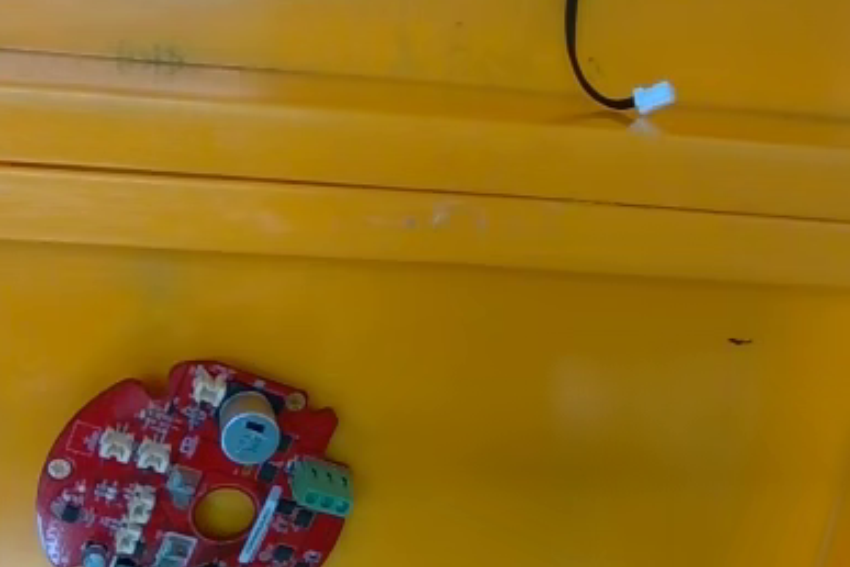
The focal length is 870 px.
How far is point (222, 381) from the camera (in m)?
0.241
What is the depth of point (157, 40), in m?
0.227
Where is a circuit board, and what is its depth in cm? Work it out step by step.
Pixel: (128, 484)
Endpoints: (39, 536), (321, 458)
Size in pixels = √((321 - 39)² + (536 - 458)²) = 293 px
True size ≈ 8.6 cm
Depth = focal length × true size / size in pixels = 870 × 8.6 / 293 = 25.5 cm
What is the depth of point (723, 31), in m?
0.237
